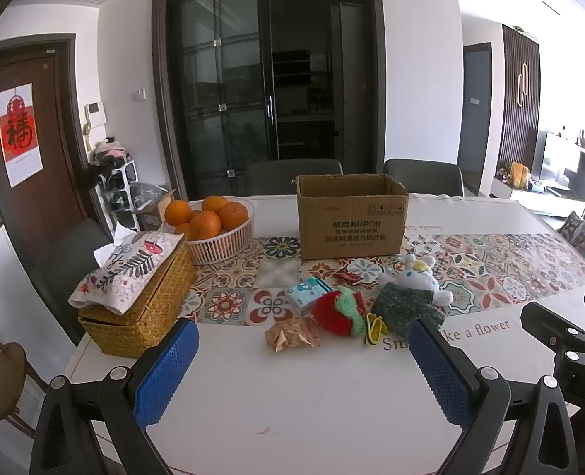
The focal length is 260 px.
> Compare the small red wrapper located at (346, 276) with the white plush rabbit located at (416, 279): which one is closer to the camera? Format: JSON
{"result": "white plush rabbit"}
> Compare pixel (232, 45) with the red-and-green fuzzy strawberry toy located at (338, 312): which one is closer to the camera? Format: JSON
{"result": "red-and-green fuzzy strawberry toy located at (338, 312)"}
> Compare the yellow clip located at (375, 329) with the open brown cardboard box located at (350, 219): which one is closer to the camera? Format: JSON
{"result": "yellow clip"}
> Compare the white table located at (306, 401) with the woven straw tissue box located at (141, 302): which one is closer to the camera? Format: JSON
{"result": "white table"}
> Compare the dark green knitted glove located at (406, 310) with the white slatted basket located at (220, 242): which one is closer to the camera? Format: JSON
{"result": "dark green knitted glove"}
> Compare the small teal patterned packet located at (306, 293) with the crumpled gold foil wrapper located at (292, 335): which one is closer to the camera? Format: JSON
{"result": "crumpled gold foil wrapper"}
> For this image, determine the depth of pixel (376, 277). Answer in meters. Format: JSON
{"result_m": 0.468}
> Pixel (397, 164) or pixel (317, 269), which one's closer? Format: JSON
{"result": "pixel (317, 269)"}
